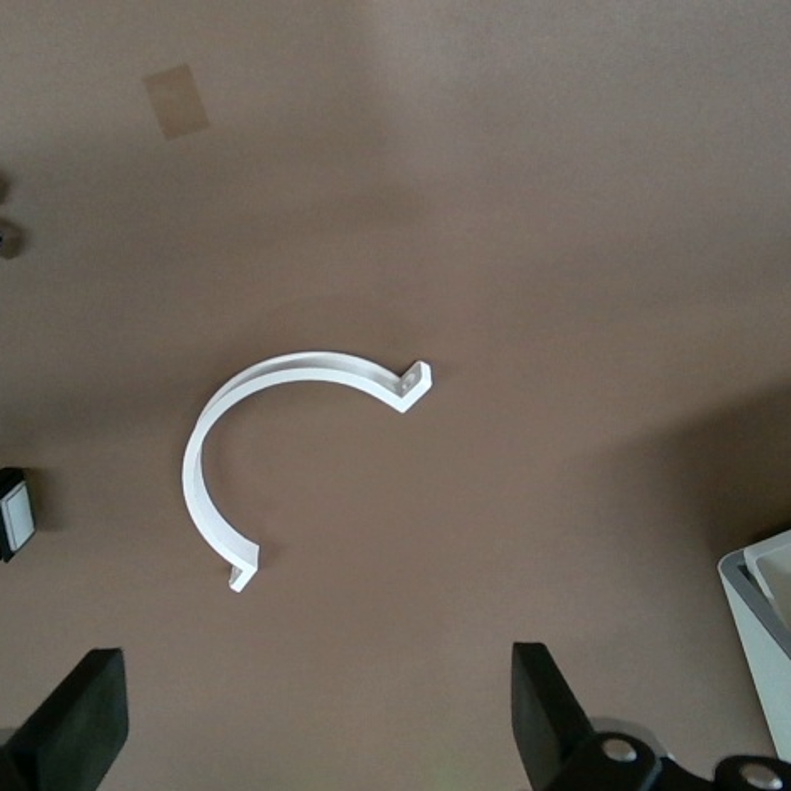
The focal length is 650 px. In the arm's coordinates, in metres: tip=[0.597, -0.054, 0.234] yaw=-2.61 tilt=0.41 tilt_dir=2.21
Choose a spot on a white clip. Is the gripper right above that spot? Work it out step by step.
White clip: at (318, 366)
Spot straight below the gripper: (322, 320)
Offset right in the image ~ -0.003 m
Offset up in the image ~ -0.027 m
Image right, in the arm's axes = (cos(yaw), sin(yaw)) = (cos(-2.61), sin(-2.61)) = (-0.862, -0.507)
Image up, in the arm's axes = (-sin(yaw), cos(yaw)) = (0.507, -0.862)
Move = offset right * image right + offset up * image up = -0.003 * (-0.862, -0.507) + (-0.027) * (0.507, -0.862) = (-0.011, 0.025) m
New position = tip + move = (0.597, -0.054) + (-0.011, 0.025) = (0.586, -0.029) m
Distance to move = sqrt((-0.011)**2 + 0.025**2) = 0.027 m
Lined up (within 0.02 m)? 0.027 >= 0.02, so no
